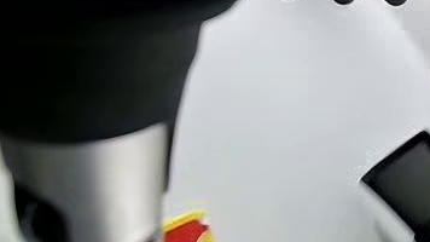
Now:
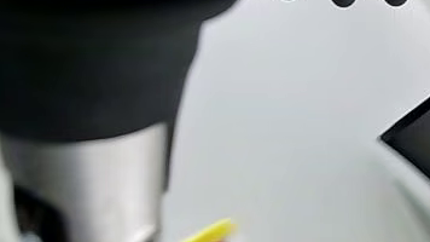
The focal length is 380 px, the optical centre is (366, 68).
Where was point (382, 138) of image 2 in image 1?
[363, 179]
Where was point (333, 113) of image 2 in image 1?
[318, 153]
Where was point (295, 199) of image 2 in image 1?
[272, 233]
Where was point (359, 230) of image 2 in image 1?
out of view
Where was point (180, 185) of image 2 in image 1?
[166, 215]
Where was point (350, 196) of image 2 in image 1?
[327, 234]
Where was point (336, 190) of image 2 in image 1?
[313, 227]
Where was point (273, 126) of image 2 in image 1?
[258, 163]
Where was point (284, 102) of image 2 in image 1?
[271, 141]
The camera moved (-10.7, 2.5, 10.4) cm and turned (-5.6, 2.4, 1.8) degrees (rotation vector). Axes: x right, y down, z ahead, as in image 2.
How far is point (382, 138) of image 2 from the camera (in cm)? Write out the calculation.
In image 1: (363, 179)
Lens distortion: small
Without the rotation = (363, 179) rotated by (5.6, -2.4, -1.8) degrees = (350, 140)
Disparity in x = 350 − 382 = -32 px
Pixels from centre = 350 − 366 = -16 px
Depth = (focal length × move right − pixels from centre × move ahead) / disparity = (380 × (-10.7) − (-16) × 10.4) / (-32) = (-4066 − (-166.4)) / (-32) = -3899.6 / (-32) = 121.9 cm
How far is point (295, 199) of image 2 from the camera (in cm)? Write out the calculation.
In image 1: (272, 233)
Lens distortion: small
Without the rotation = (272, 233) rotated by (5.6, -2.4, -1.8) degrees = (263, 195)
Disparity in x = 263 − 295 = -32 px
Pixels from centre = 263 − 366 = -103 px
Depth = (focal length × move right − pixels from centre × move ahead) / disparity = (380 × (-10.7) − (-103) × 10.4) / (-32) = (-4066 − (-1071.2)) / (-32) = -2994.8 / (-32) = 93.6 cm
